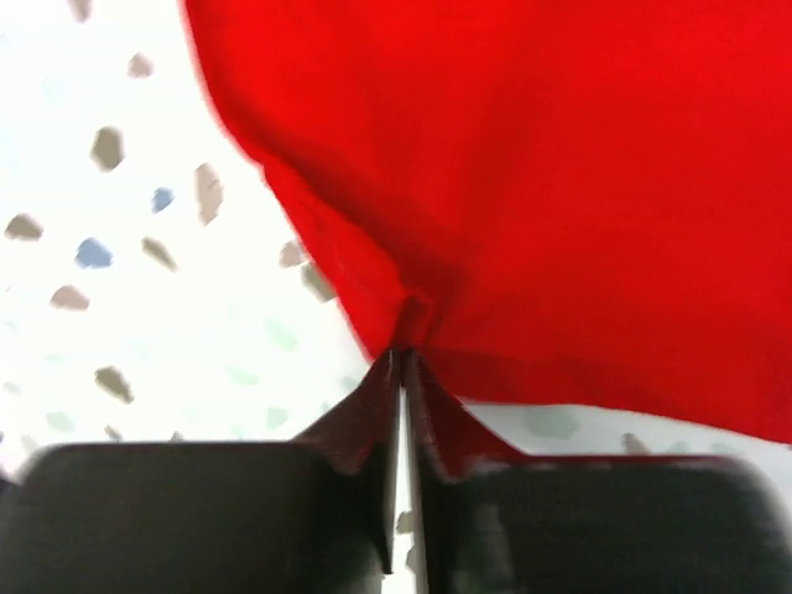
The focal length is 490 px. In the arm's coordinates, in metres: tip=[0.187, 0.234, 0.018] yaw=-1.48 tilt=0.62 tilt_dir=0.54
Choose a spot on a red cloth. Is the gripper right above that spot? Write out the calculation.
Red cloth: pixel (537, 191)
Going straight down, the gripper lands at: (410, 351)
Error right in the image ~ 0.036 m
Error up in the image ~ 0.052 m
Image right, in the arm's axes = (cos(yaw), sin(yaw)) = (cos(-1.48), sin(-1.48)) = (0.091, -0.996)
Image up, in the arm's axes = (-sin(yaw), cos(yaw)) = (0.996, 0.091)
Move = error right * image right + error up * image up = 0.036 * (0.091, -0.996) + 0.052 * (0.996, 0.091) = (0.055, -0.031) m
Target = tip + move = (0.187, 0.234) + (0.055, -0.031) = (0.242, 0.203) m
Length of the move = sqrt(0.055**2 + (-0.031)**2) = 0.063 m
Lined up (within 0.02 m)? 0.063 >= 0.02, so no
